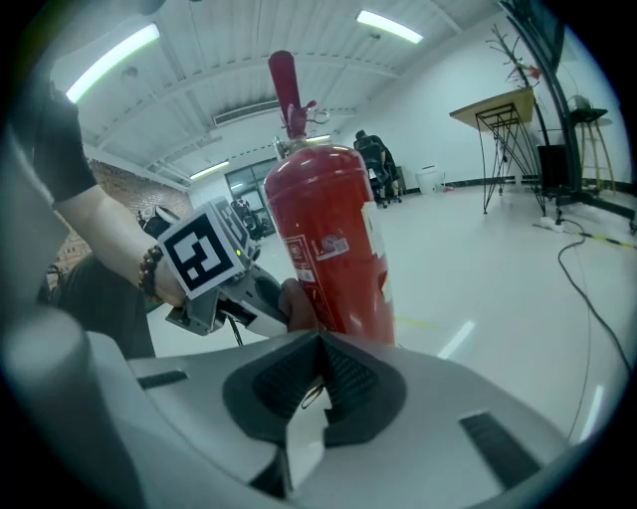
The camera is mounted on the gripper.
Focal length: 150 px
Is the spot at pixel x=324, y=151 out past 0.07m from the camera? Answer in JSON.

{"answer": true}

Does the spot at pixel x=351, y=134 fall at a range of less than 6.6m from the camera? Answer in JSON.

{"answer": true}

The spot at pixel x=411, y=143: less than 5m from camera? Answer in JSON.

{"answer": true}

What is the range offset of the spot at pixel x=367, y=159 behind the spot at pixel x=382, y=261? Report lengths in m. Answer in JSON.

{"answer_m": 1.98}

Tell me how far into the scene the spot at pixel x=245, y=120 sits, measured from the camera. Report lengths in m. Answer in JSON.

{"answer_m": 2.35}

